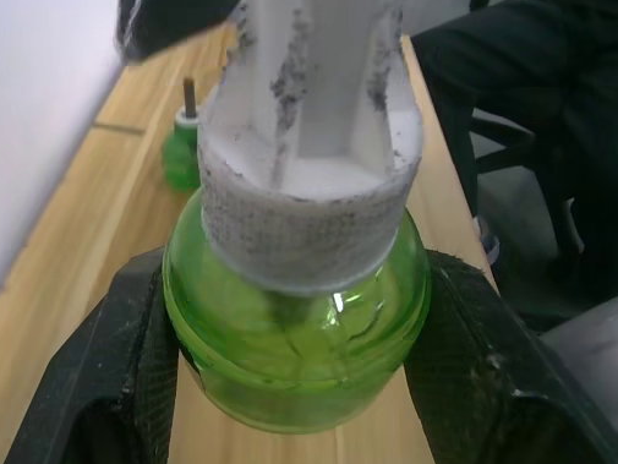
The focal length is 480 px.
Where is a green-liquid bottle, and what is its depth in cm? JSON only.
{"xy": [290, 364], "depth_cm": 6.5}
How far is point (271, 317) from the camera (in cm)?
6.4
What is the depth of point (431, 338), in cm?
7.5
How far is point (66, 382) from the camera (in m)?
0.060
